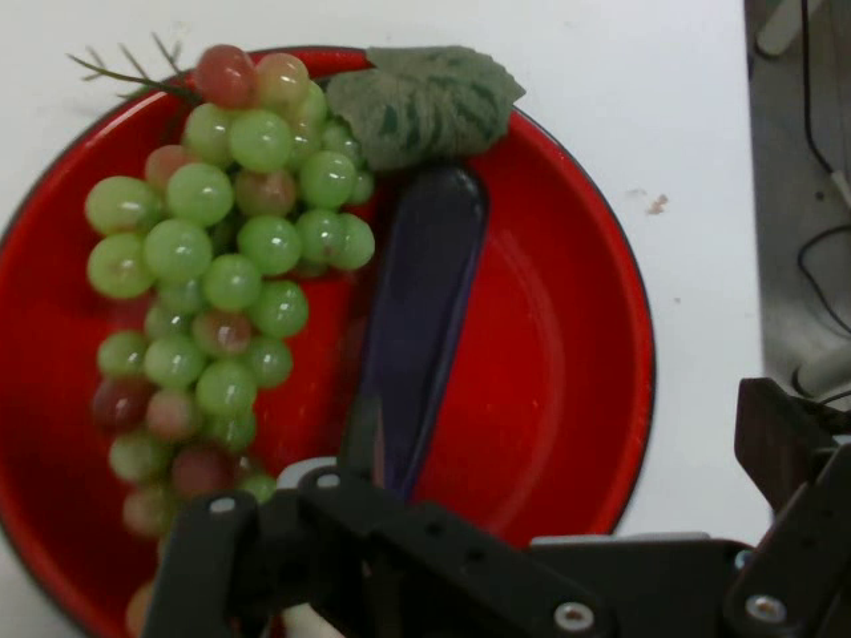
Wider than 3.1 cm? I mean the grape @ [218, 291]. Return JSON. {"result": false}
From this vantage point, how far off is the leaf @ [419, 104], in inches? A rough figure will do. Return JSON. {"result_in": 12}
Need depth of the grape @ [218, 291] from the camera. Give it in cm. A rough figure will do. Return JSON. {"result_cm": 25}
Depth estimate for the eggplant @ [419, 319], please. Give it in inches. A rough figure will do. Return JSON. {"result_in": 12}
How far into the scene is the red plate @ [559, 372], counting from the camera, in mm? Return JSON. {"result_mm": 324}
